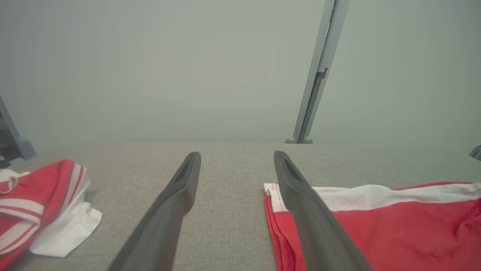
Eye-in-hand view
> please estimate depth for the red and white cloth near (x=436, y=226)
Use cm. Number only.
19.1
